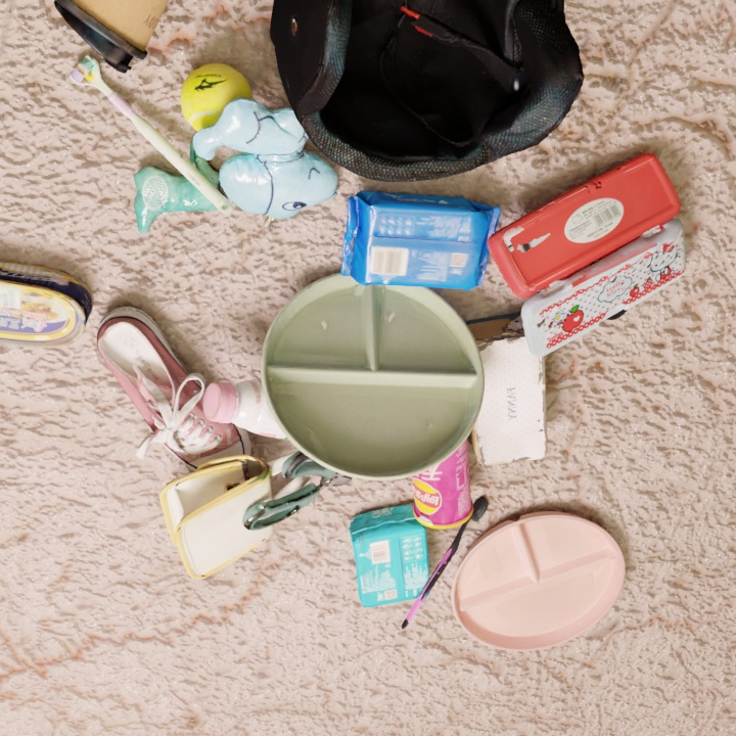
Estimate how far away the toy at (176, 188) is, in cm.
91.4
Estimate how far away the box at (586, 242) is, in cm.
96.3
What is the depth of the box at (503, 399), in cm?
105.7
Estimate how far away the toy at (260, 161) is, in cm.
88.3
